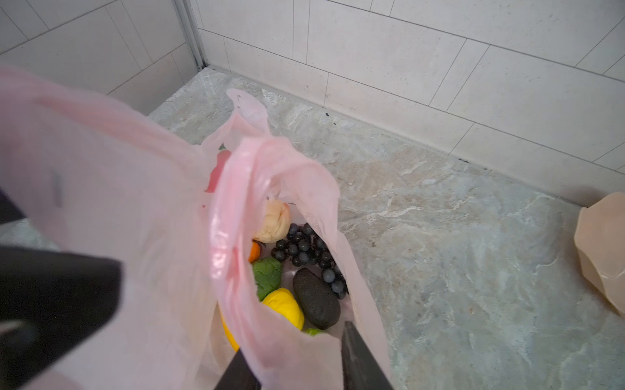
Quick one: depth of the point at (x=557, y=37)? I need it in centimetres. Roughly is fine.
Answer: The depth is 33 cm.
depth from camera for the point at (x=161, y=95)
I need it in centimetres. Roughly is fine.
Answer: I'd say 60 cm.
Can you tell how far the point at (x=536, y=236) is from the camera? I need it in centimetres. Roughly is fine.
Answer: Estimated at 42 cm.
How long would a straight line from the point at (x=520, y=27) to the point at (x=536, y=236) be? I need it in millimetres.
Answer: Close to 340 mm.
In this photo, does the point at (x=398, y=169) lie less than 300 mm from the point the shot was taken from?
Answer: No.
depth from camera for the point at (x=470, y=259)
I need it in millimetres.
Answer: The camera is 394 mm from the point at (x=470, y=259).
